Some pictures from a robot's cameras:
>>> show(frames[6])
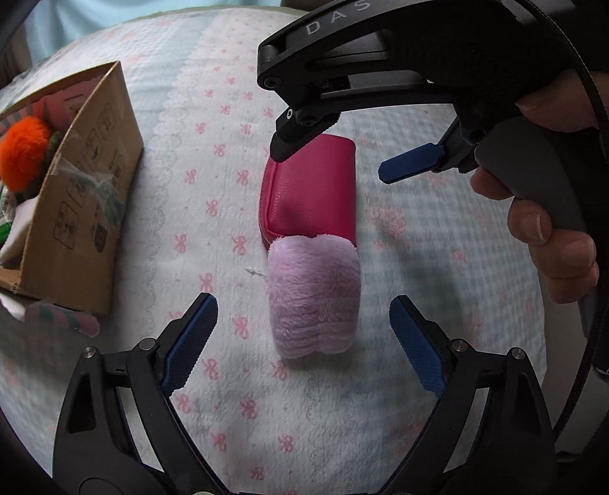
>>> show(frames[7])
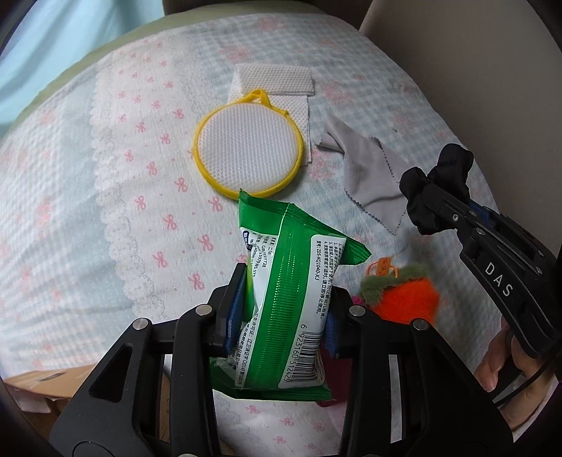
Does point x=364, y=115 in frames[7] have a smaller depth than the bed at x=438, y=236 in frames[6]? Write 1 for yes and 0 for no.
0
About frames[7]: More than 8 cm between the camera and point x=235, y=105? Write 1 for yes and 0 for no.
1
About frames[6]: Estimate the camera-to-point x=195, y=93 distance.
roughly 21.4 cm
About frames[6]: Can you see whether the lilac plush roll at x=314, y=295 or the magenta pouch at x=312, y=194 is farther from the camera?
the magenta pouch
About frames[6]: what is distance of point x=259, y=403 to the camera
roughly 12.2 cm
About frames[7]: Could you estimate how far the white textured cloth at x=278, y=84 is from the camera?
roughly 23.3 cm
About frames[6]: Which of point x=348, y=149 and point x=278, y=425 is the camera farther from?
point x=348, y=149
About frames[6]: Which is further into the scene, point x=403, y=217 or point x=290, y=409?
point x=403, y=217
